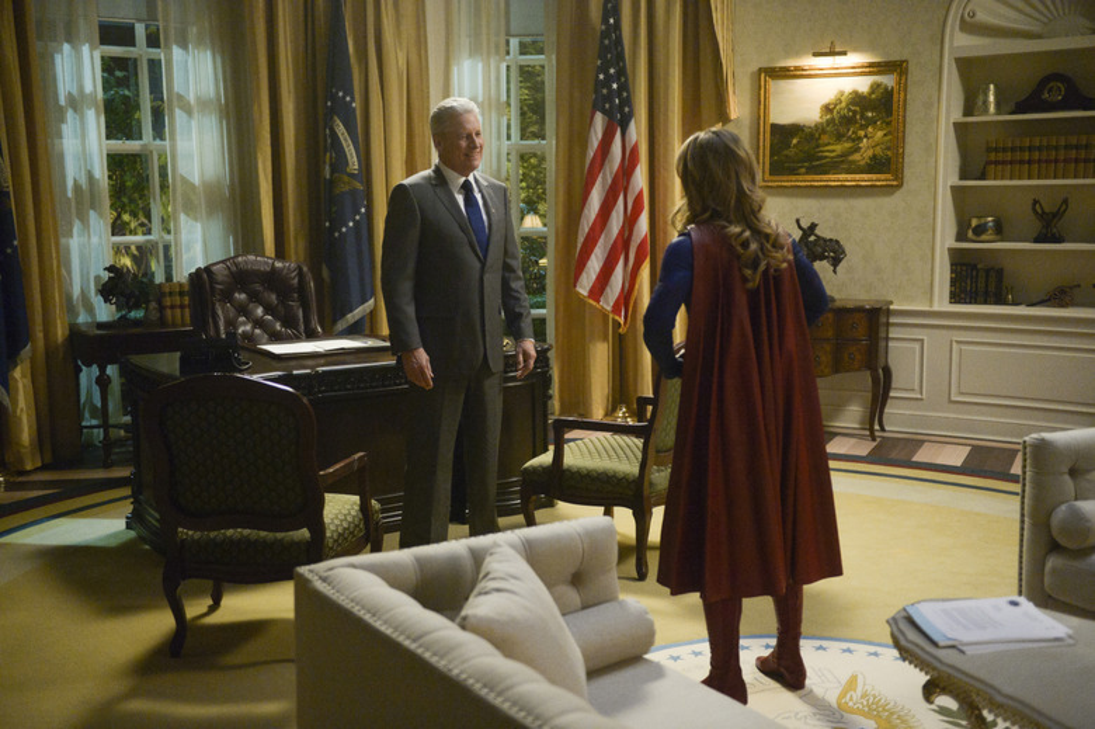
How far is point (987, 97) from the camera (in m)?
8.223
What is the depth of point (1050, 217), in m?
8.116
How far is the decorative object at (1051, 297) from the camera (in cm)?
765.7
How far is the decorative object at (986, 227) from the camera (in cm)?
838.3
